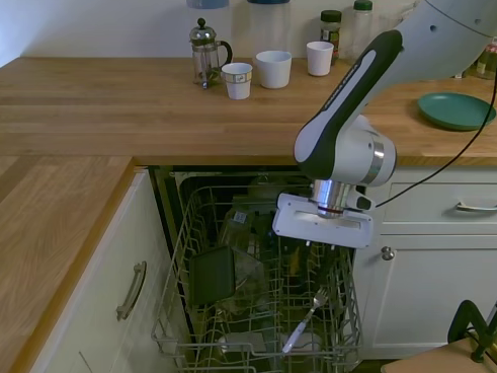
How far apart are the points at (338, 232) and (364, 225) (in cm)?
5.5
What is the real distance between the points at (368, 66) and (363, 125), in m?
0.162
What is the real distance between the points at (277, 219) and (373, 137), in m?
0.235
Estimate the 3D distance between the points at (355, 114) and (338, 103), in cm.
3.2
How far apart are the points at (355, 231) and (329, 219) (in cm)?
6.0
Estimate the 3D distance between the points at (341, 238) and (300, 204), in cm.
11.1
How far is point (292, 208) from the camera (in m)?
0.766
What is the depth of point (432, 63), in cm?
54.4
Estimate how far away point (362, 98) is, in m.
0.577
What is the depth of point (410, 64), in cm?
54.5
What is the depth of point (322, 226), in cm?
78.2
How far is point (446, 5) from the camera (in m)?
0.512
